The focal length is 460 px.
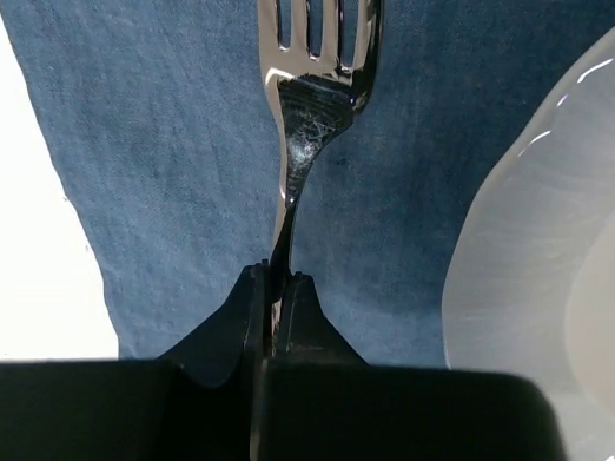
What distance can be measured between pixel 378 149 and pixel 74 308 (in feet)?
0.591

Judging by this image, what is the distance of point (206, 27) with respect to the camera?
0.121 metres

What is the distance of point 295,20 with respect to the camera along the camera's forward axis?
0.360ft

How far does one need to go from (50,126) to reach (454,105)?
0.131 meters

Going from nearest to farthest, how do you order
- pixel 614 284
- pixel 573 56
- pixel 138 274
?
1. pixel 573 56
2. pixel 614 284
3. pixel 138 274

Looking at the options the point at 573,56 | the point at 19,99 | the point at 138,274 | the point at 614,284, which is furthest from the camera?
the point at 138,274

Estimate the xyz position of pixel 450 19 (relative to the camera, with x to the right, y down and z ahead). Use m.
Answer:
(0.033, -0.049, 0.108)

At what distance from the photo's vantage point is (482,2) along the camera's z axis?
104 millimetres

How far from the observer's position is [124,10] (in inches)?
4.84

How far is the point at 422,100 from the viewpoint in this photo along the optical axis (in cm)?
12.1

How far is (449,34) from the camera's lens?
0.360 ft

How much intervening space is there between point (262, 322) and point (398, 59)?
7.2 cm

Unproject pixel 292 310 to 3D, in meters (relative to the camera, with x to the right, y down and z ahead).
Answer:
(-0.003, 0.019, 0.108)

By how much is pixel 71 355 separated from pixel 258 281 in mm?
187

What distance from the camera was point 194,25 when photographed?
12.1 cm

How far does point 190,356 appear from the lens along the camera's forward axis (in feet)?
0.262

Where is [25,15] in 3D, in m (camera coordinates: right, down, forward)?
(-0.082, -0.062, 0.131)

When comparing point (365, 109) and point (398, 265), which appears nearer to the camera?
point (365, 109)

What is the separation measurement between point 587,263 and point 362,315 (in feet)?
0.267

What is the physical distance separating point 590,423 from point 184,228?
5.97 inches

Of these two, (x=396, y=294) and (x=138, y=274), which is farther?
(x=138, y=274)

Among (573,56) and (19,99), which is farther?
(19,99)

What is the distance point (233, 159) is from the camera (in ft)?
0.483
